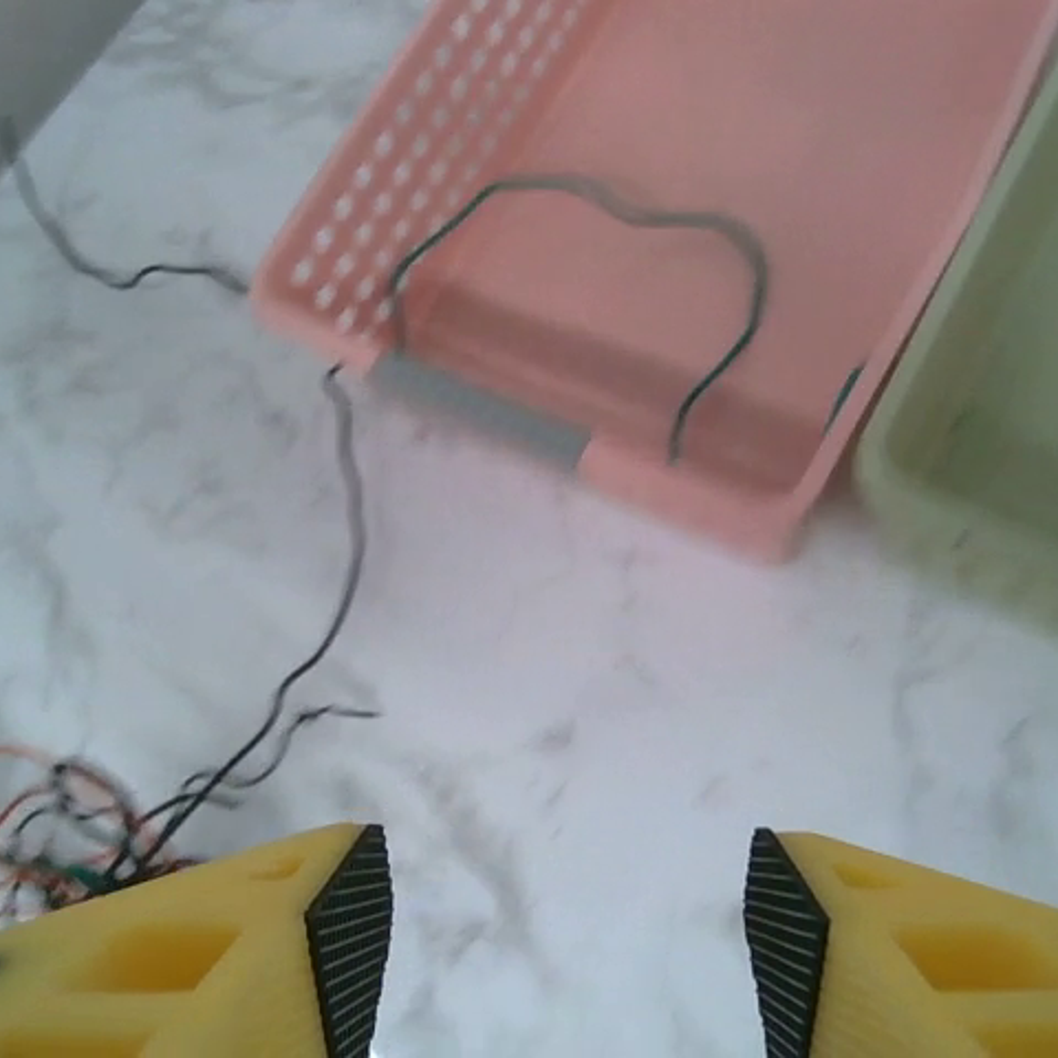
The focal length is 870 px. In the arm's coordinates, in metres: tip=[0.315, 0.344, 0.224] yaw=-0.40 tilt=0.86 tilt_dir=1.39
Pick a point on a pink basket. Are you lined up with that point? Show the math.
Pink basket: pixel (521, 419)
Where the gripper would land if it went straight down: (726, 874)
Offset right in the picture ≈ -0.046 m
Offset up in the picture ≈ 0.126 m
Picture right, in the arm's axes = (cos(yaw), sin(yaw)) = (cos(-0.40), sin(-0.40)) = (0.921, -0.389)
Picture up, in the arm's axes = (-sin(yaw), cos(yaw)) = (0.389, 0.921)
Move = offset right · picture right + offset up · picture up = -0.046 · (0.921, -0.389) + 0.126 · (0.389, 0.921) = (0.007, 0.134) m
New position = tip + move = (0.315, 0.344) + (0.007, 0.134) = (0.322, 0.478) m
Length of the move = √(0.007² + 0.134²) = 0.134 m
Lined up (within 0.02 m)? 0.134 ≥ 0.02, so no
